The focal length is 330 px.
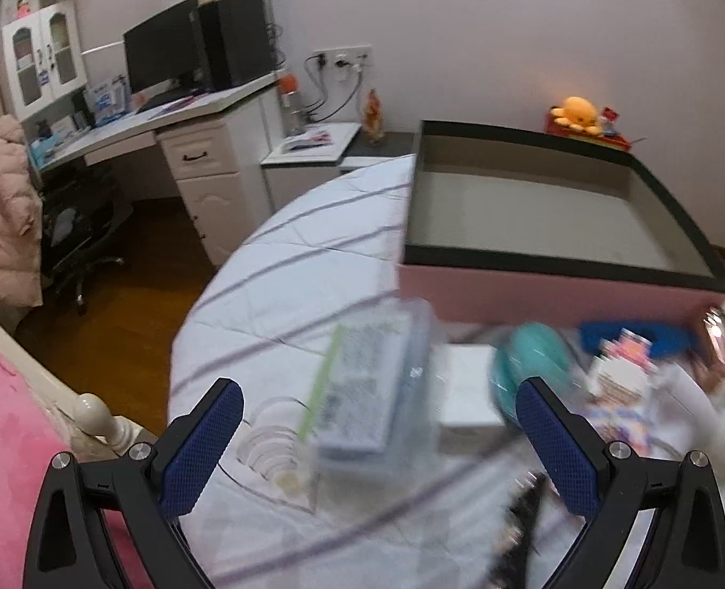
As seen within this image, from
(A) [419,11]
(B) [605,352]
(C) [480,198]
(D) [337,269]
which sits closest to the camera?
(B) [605,352]

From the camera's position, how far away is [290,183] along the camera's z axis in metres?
1.142

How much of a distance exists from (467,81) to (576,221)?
1.108m

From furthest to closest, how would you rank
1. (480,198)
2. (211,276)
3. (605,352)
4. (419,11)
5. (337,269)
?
(211,276)
(419,11)
(480,198)
(337,269)
(605,352)

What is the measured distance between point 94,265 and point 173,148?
1147mm

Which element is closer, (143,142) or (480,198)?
(480,198)

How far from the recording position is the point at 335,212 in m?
0.313

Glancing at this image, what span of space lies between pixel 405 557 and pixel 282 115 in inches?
55.02

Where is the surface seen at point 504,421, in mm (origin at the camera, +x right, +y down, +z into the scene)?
(68, 62, 141)

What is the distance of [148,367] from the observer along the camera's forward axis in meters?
1.049

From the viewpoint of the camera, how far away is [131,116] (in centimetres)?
109.7

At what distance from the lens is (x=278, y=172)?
1117mm

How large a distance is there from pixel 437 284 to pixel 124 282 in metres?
1.760

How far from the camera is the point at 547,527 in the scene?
0.379 feet

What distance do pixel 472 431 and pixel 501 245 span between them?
0.545ft

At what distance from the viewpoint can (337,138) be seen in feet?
3.819

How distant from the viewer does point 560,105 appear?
100.7 cm

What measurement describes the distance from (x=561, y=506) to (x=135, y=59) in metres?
1.908

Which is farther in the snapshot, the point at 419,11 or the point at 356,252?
the point at 419,11

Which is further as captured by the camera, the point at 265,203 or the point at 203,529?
the point at 265,203

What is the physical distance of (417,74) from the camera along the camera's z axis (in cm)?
107.7

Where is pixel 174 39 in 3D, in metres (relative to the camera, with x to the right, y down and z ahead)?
(-0.821, -1.072, 0.910)

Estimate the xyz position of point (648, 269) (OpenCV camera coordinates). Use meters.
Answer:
(0.182, -0.014, 0.152)
